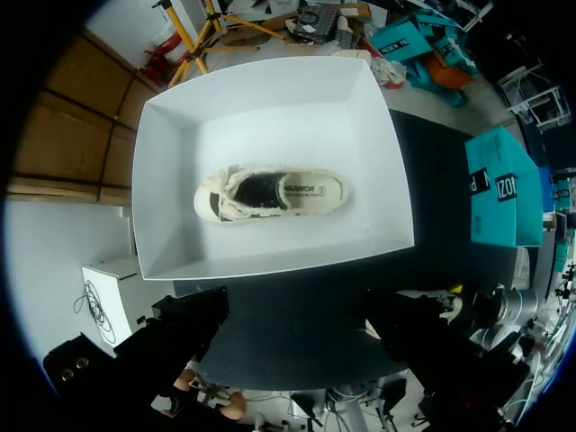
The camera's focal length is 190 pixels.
- Which is at a greater distance from the camera, the spot at pixel (257,81) or the spot at pixel (138,178)? Answer in a sentence.
- For the spot at pixel (257,81) versus the spot at pixel (138,178), the deeper object is the spot at pixel (257,81).
- What distance separates the white shoebox at (387,180) from the camera? Answer in a sentence.
- The white shoebox at (387,180) has a depth from the camera of 25 cm.
- Which is nearest the camera out of the spot at pixel (250,153) and the spot at pixel (170,275)? Answer in a sentence.
- In the depth comparison of the spot at pixel (250,153) and the spot at pixel (170,275), the closer one is the spot at pixel (170,275).
- How far away does the spot at pixel (334,381) sit from the point where this was shot? Answer in a sentence.
- In this image, the depth of the spot at pixel (334,381) is roughly 35 cm.
